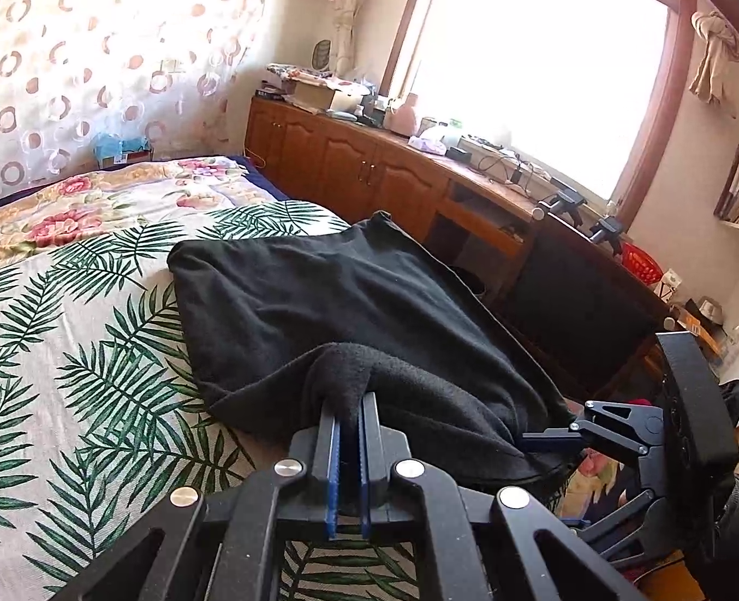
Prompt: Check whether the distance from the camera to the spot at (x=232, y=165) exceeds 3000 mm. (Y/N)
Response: N

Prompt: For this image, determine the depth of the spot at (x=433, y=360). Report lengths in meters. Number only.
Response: 0.25

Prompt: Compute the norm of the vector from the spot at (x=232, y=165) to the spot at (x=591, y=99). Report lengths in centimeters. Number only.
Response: 166

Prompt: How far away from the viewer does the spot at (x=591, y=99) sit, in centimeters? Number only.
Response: 111

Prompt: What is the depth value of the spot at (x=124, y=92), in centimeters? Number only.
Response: 119

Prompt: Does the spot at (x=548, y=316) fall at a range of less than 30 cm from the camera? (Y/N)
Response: N

